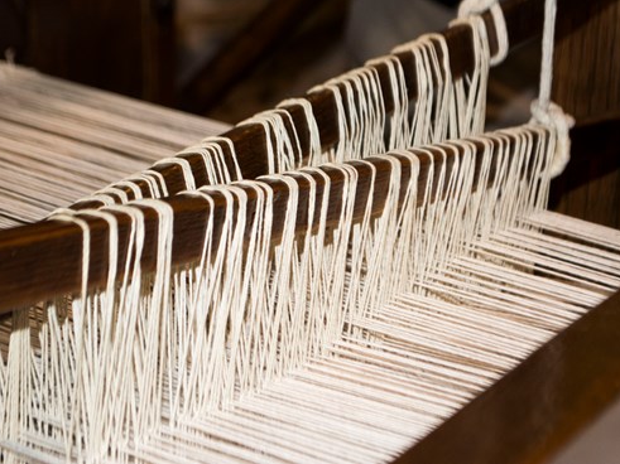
Edge to edge, the knot in rope near (558, 127) spans 0.03 meters.
Taking depth into account, the rope loop near (481, 6) and the knot in rope near (558, 127) are 0.11 meters apart.
Judging from the image, the knot in rope near (558, 127) is about 0.06 meters long.
